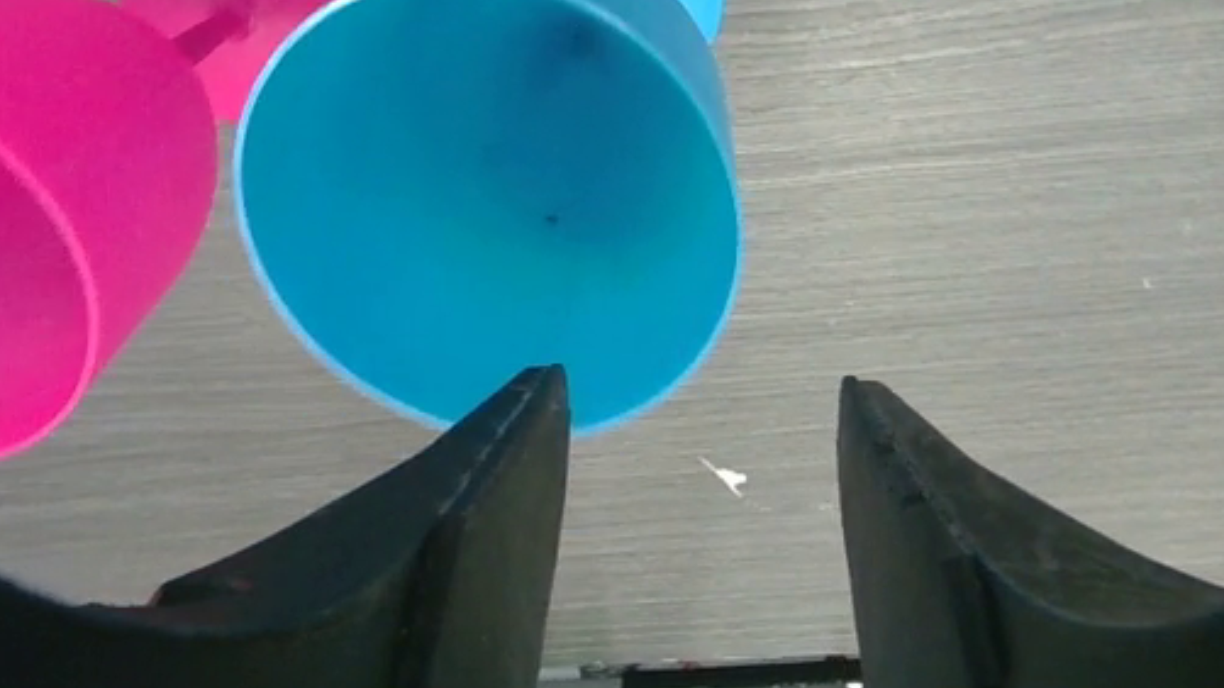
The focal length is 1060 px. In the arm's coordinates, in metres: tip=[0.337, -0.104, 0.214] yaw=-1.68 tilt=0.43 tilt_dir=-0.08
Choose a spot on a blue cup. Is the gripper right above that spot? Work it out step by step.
Blue cup: at (483, 140)
Going straight down, the gripper lands at: (700, 270)
Error right in the picture ≈ -0.053 m
Error up in the picture ≈ -0.002 m
Picture right, in the arm's axes = (cos(yaw), sin(yaw)) = (cos(-1.68), sin(-1.68)) = (-0.109, -0.994)
Picture up, in the arm's axes = (-sin(yaw), cos(yaw)) = (0.994, -0.109)
Move = error right · picture right + error up · picture up = -0.053 · (-0.109, -0.994) + (-0.002) · (0.994, -0.109) = (0.004, 0.053) m
New position = tip + move = (0.337, -0.104) + (0.004, 0.053) = (0.341, -0.051) m
Length of the move = √(0.004² + 0.053²) = 0.053 m
Lined up (within 0.02 m)? 0.053 ≥ 0.02, so no
